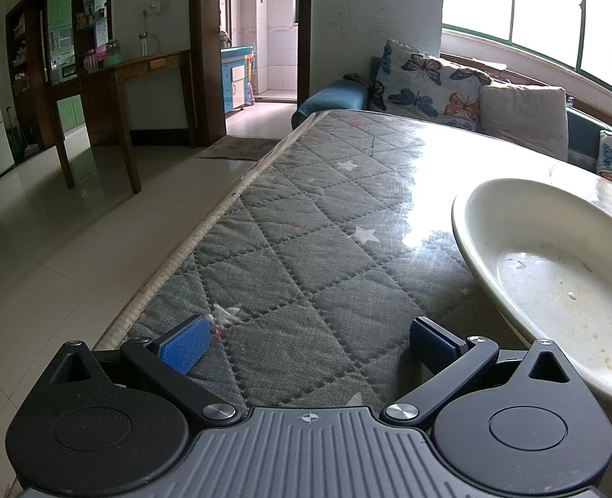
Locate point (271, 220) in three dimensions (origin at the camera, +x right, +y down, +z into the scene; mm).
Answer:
(-27, -22, 237)

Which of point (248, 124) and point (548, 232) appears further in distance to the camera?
point (248, 124)

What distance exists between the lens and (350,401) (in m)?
0.126

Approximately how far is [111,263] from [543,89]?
7.622 feet

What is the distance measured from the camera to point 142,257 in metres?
1.202

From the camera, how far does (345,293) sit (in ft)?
0.588

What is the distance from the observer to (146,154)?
6.934ft

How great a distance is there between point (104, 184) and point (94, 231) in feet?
1.960

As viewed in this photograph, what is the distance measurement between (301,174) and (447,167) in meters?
0.178

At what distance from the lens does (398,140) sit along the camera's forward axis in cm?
40.0

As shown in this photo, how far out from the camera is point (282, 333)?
15.6 centimetres

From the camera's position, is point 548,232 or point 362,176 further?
point 362,176

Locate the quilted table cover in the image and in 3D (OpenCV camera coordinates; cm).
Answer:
(294, 240), at (-0.8, -0.6, 21.8)

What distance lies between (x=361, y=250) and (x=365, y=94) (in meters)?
1.434

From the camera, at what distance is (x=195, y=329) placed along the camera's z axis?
126mm

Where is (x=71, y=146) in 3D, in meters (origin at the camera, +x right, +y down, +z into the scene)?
(-2.520, -1.094, 2.507)

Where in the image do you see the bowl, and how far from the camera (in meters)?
[562, 273], 0.182 meters

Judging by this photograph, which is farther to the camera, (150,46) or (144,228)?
(150,46)

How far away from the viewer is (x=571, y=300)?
16.1 cm
